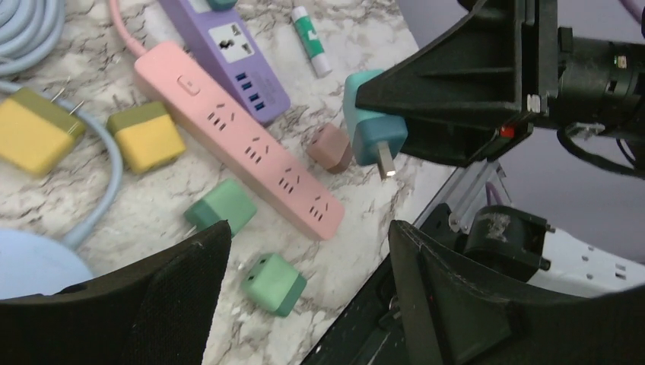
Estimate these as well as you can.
Q1. Which way in the image should the teal plug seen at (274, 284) be dragged so it ends up nearer the round blue socket hub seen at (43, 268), right or left?
A1. left

Q2. Reading the image from its left edge, does the teal plug come later than the round blue socket hub?
A2. yes

Q3. To get the round blue socket hub sharp after focusing on the teal plug, would the focus have to move closer in?
A3. yes

Q4. Which of the teal plug or the round blue socket hub could the wrist camera touch with a longer straight move?
A4. the teal plug

